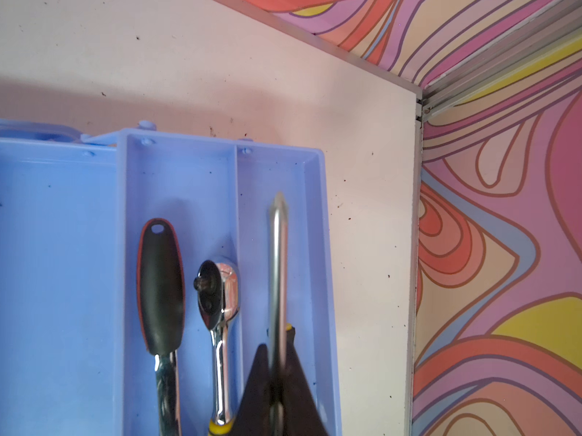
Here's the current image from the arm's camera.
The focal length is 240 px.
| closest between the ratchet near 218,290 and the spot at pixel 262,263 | ratchet near 218,290 |
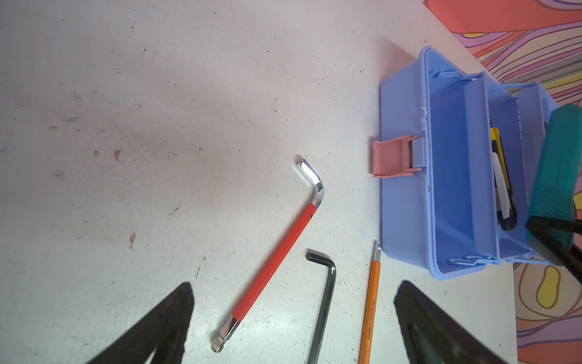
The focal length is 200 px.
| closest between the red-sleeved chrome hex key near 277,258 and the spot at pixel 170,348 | spot at pixel 170,348 |
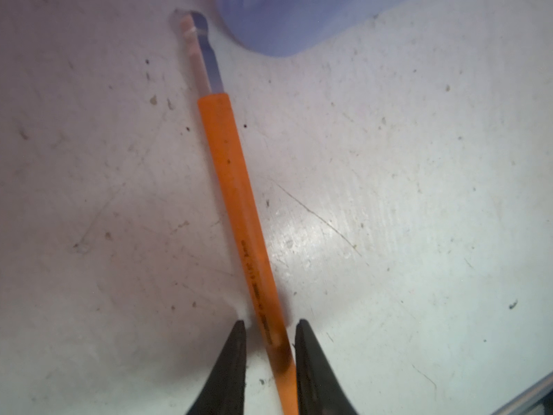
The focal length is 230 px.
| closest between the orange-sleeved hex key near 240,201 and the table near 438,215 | orange-sleeved hex key |
